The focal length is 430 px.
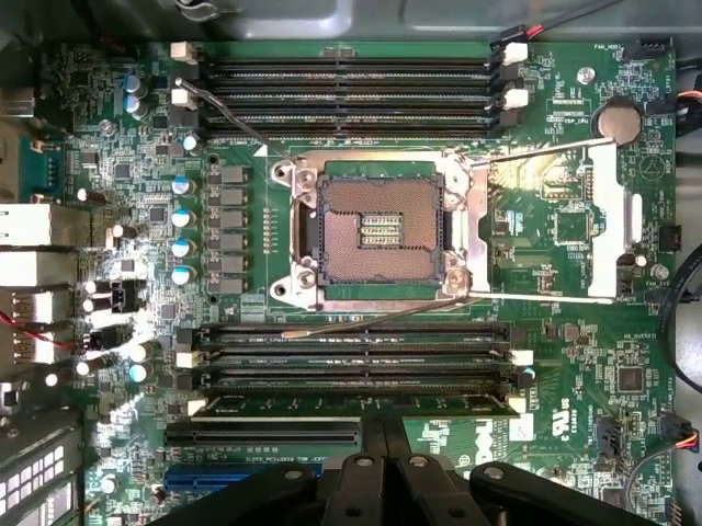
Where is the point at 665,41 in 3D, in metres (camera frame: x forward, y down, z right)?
(0.203, -0.108, 0.150)

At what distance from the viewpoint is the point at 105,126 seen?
20.2 centimetres

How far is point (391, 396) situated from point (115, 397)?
0.131 m

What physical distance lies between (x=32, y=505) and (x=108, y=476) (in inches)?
1.35

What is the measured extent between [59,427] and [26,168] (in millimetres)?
118

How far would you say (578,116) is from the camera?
0.673 feet

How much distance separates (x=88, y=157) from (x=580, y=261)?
240 millimetres

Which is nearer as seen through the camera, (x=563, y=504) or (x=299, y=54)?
(x=563, y=504)

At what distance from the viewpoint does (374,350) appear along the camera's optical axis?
0.203 meters

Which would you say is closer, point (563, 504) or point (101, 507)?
point (563, 504)

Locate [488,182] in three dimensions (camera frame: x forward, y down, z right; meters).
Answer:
(0.205, -0.041, 0.066)

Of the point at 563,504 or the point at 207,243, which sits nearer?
the point at 563,504

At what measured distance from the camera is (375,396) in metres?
0.198

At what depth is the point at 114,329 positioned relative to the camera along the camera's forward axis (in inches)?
8.02

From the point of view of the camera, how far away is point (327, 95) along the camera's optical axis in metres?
0.204

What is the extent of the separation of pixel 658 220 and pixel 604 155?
7.5cm

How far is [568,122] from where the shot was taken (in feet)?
0.674

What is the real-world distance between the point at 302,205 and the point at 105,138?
0.327ft

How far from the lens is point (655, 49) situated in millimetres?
203

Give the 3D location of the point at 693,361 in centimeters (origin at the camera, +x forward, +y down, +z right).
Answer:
(21.8, 4.8, 17.6)

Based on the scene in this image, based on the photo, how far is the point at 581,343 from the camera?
0.206m
